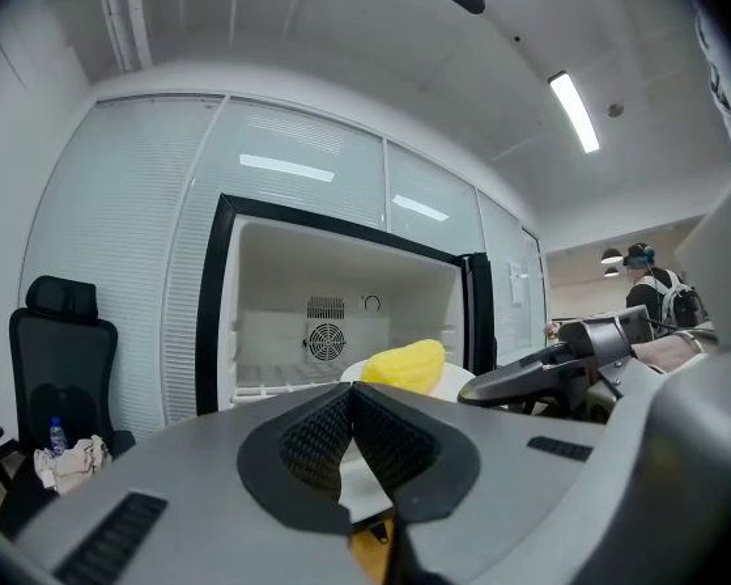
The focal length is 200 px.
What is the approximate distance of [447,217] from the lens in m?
1.370

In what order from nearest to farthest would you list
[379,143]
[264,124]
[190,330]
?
[190,330], [264,124], [379,143]

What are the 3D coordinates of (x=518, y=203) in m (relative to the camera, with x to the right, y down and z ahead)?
(2.140, -1.213, 2.240)

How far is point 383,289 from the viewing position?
49.4 centimetres

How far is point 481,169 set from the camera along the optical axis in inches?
72.09

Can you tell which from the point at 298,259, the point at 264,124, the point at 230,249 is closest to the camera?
the point at 230,249

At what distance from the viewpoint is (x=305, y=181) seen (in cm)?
88.8

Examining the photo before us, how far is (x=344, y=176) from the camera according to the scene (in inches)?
39.37

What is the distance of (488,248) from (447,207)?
574mm

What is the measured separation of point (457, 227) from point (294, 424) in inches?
64.21

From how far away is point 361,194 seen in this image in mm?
1037

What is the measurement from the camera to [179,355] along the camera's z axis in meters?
0.573

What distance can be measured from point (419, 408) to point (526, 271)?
278.8 cm

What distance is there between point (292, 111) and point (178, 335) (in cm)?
133.2

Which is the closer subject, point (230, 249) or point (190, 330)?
point (230, 249)

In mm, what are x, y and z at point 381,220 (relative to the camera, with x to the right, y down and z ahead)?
(92, -408, 1078)

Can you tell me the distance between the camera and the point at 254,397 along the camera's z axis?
183mm

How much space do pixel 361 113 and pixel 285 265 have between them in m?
1.482

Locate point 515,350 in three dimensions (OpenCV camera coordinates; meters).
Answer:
(1.525, 0.584, 1.715)

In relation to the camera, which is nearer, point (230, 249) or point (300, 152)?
point (230, 249)

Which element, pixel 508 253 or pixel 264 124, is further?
pixel 508 253

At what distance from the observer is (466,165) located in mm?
1656

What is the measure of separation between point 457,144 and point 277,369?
2.406 m
